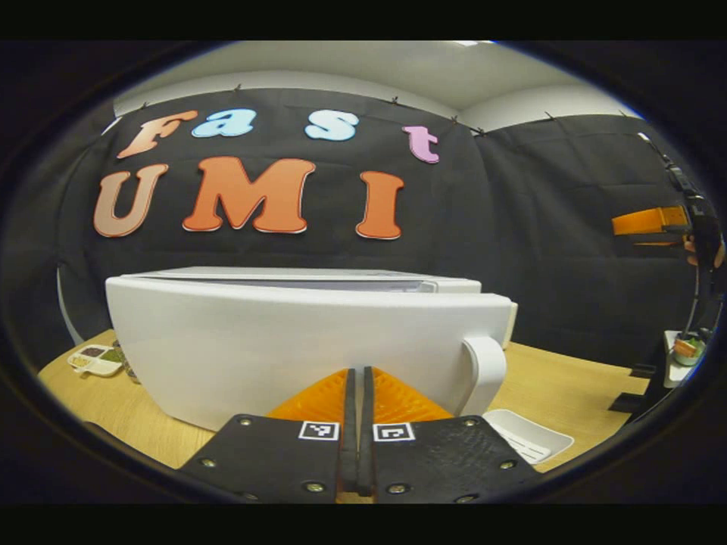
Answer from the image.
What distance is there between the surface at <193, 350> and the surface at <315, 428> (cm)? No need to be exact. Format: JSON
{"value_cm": 12}
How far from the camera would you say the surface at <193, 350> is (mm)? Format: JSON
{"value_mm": 131}
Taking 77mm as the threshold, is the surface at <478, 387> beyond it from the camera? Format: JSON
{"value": true}
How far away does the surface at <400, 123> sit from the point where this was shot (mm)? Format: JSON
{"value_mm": 849}
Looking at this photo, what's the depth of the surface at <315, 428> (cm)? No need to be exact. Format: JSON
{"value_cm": 7}
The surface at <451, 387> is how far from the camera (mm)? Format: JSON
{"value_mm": 151}
